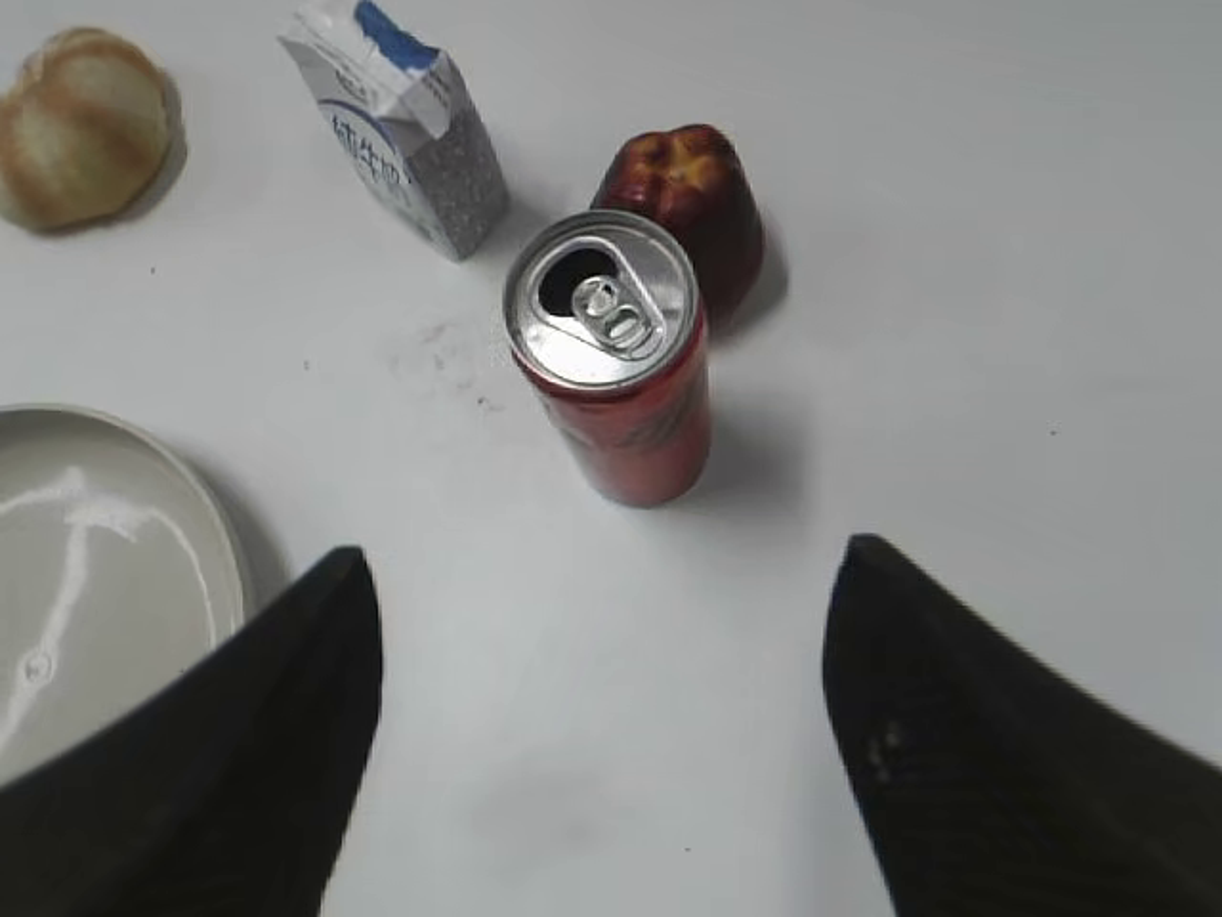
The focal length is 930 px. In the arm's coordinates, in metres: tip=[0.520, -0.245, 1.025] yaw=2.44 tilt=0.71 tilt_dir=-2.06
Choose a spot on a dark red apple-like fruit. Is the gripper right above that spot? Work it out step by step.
Dark red apple-like fruit: pixel (680, 180)
Where the gripper would land: (712, 656)
Gap right in the image ≈ 0.000 m
Gap up in the image ≈ 0.162 m
Image right, in the arm's axes = (cos(yaw), sin(yaw)) = (cos(2.44), sin(2.44)) = (-0.764, 0.645)
Image up, in the arm's axes = (-sin(yaw), cos(yaw)) = (-0.645, -0.764)
Move = gap right × image right + gap up × image up = 0.000 × (-0.764, 0.645) + 0.162 × (-0.645, -0.764) = (-0.104, -0.124) m
New position = tip + move = (0.520, -0.245) + (-0.104, -0.124) = (0.416, -0.369) m
Distance to move = √((-0.104)² + (-0.124)²) = 0.162 m
Lined up (within 0.02 m)? 0.162 ≥ 0.02, so no
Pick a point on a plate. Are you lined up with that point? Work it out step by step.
Plate: pixel (121, 562)
Where the gripper would land: (712, 656)
Gap right in the image ≈ -0.236 m
Gap up in the image ≈ 0.043 m
Image right, in the arm's axes = (cos(yaw), sin(yaw)) = (cos(2.44), sin(2.44)) = (-0.764, 0.645)
Image up, in the arm's axes = (-sin(yaw), cos(yaw)) = (-0.645, -0.764)
Move = gap right × image right + gap up × image up = -0.236 × (-0.764, 0.645) + 0.043 × (-0.645, -0.764) = (0.153, -0.185) m
New position = tip + move = (0.520, -0.245) + (0.153, -0.185) = (0.673, -0.430) m
Distance to move = √(0.153² + (-0.185)²) = 0.240 m
Lined up (within 0.02 m)? 0.240 ≥ 0.02, so no
